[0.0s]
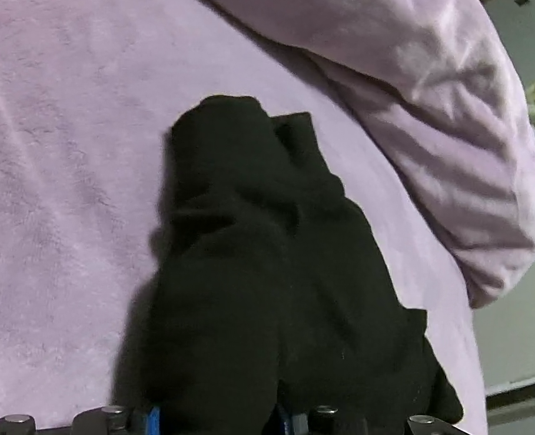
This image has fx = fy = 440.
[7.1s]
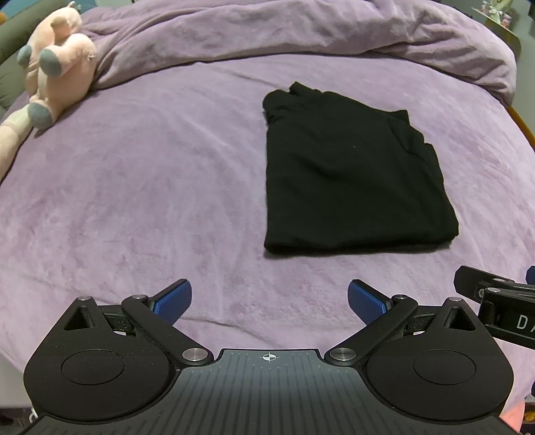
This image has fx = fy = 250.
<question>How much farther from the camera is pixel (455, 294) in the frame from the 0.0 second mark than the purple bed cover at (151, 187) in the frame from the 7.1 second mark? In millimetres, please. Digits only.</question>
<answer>155</answer>
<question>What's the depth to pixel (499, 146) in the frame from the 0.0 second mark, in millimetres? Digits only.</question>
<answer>457</answer>
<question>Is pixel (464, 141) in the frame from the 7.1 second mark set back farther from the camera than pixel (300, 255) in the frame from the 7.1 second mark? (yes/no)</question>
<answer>Yes</answer>
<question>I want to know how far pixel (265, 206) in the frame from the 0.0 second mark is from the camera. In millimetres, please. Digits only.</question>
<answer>186</answer>
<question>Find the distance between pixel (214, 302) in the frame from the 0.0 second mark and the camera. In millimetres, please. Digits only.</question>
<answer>140</answer>
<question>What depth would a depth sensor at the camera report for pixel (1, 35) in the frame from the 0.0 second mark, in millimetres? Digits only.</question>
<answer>142</answer>
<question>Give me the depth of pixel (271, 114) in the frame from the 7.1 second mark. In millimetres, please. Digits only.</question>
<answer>339</answer>
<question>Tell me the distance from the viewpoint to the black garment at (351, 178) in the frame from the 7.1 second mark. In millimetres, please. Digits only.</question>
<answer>261</answer>
